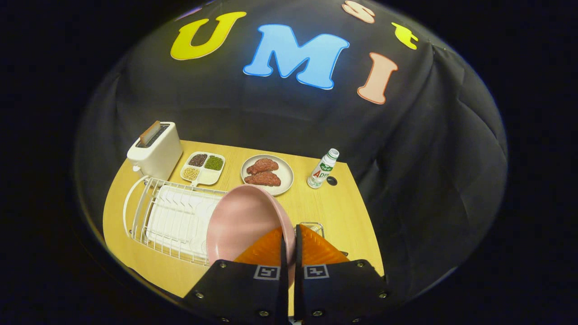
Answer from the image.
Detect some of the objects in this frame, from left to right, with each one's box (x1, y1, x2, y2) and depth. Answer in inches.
1. white divided plate: [180, 151, 225, 186], 17.8 in
2. white divided plate: [241, 154, 294, 196], 22.5 in
3. brown meat piece: [244, 172, 281, 186], 20.4 in
4. brown meat piece: [247, 158, 279, 175], 21.8 in
5. white bottle: [307, 149, 339, 189], 19.2 in

